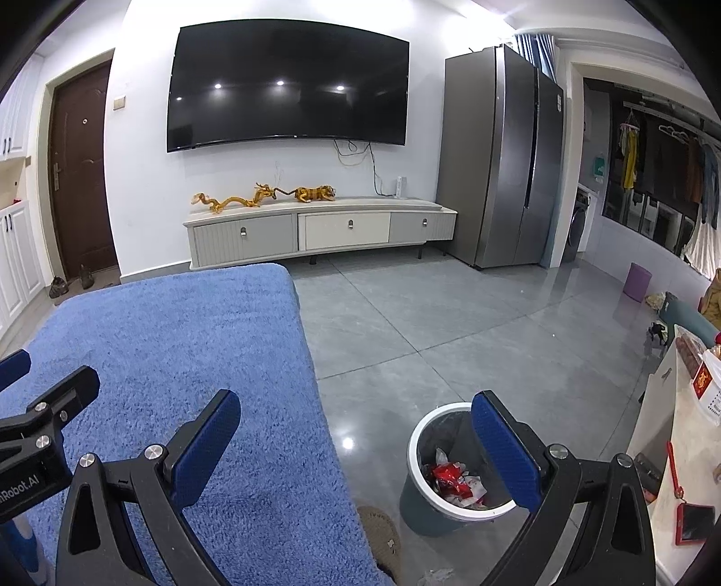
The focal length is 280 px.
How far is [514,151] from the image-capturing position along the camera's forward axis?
142.6 cm

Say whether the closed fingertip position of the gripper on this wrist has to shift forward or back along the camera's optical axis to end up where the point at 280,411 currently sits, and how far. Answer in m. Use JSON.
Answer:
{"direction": "forward", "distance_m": 0.109}

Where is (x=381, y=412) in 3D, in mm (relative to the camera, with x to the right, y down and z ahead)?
(78, 299, 803)

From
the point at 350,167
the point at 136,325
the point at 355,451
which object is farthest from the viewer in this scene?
the point at 350,167

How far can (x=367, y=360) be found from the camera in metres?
1.004

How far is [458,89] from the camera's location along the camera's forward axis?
147.3 centimetres

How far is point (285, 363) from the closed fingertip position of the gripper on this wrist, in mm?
183

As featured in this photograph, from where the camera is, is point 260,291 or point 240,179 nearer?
point 260,291

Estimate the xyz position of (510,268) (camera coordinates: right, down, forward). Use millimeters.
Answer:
(1274, -374, 2021)

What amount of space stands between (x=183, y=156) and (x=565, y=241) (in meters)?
3.265

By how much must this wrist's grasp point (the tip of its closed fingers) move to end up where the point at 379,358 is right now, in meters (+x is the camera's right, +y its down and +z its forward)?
(0.084, 0.130, 0.890)

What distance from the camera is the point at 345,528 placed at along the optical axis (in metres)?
0.152

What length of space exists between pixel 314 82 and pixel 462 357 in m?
1.726

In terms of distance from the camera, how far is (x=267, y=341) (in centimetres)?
32.5

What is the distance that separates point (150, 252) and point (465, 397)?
6.215ft

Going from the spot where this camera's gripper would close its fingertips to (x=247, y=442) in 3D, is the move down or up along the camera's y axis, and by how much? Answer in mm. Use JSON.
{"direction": "down", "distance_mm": 73}

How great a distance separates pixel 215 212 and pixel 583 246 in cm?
399.8

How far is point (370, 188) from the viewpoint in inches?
72.29

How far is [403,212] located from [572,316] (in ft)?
4.372

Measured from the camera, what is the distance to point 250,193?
1514 millimetres

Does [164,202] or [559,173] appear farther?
[559,173]

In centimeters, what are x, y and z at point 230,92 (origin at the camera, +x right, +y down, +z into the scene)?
(-71.6, -125.4, 107.1)

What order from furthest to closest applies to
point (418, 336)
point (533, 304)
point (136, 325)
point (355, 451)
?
point (533, 304) → point (418, 336) → point (355, 451) → point (136, 325)

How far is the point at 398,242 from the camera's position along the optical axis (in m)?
1.824

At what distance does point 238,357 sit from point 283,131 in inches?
61.77

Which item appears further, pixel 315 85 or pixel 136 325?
pixel 315 85

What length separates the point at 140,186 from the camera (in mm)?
1159
